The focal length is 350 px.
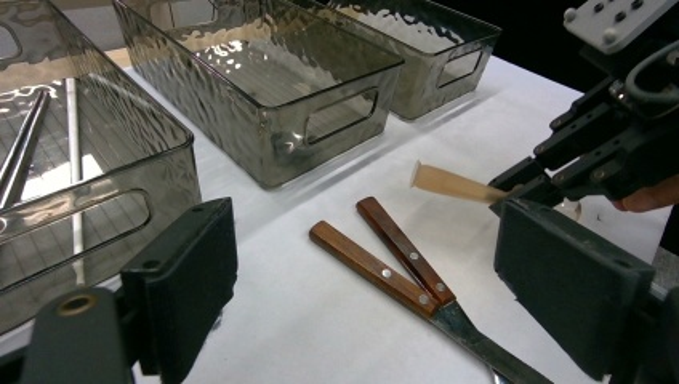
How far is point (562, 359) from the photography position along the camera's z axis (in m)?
0.208

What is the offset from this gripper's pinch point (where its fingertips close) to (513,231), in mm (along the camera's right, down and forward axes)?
(33, 2, -29)

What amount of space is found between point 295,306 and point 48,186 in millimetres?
203

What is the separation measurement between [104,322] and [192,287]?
18 mm

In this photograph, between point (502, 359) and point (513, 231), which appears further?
point (502, 359)

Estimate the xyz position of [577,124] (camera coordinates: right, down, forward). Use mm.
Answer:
(156, -45, 226)

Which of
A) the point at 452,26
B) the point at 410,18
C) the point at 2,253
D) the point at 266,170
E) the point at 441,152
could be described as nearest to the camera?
the point at 2,253

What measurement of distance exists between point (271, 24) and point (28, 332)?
14.85 inches

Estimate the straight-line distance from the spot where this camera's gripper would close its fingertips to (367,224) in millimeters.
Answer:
155

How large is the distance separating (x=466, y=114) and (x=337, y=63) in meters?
0.163

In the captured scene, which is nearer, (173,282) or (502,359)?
(173,282)

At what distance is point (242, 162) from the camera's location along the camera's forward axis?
0.932 feet

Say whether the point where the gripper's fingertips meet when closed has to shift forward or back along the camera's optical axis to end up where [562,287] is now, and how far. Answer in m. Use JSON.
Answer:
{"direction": "back", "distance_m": 0.043}

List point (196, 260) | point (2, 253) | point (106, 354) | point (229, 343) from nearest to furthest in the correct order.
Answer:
1. point (106, 354)
2. point (196, 260)
3. point (2, 253)
4. point (229, 343)

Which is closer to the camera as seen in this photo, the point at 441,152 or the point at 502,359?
the point at 502,359

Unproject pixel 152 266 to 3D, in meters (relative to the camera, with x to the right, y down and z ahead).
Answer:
(-0.035, 0.014, 0.066)

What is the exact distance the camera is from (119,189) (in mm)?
175

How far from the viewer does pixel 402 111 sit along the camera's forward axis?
37.5 centimetres

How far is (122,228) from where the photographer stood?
234 mm

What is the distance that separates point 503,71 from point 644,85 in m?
0.367

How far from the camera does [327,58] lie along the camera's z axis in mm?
376

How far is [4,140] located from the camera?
279mm

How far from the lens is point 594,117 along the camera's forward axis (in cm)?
21.7

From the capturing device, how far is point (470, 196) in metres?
0.246

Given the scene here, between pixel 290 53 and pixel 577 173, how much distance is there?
0.333 metres

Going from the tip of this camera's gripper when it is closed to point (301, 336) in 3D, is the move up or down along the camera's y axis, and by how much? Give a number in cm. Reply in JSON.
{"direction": "down", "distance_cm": 7.6}

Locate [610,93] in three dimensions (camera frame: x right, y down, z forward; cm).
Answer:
(16.8, -6.1, 21.3)
